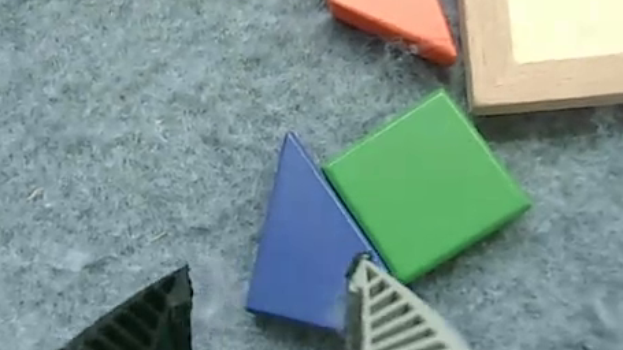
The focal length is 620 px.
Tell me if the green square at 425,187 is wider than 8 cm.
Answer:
Nope.
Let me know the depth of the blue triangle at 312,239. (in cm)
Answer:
14.9 cm.
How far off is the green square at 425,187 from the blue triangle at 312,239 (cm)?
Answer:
2.9 cm.
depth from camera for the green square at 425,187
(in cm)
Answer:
14.5 cm.
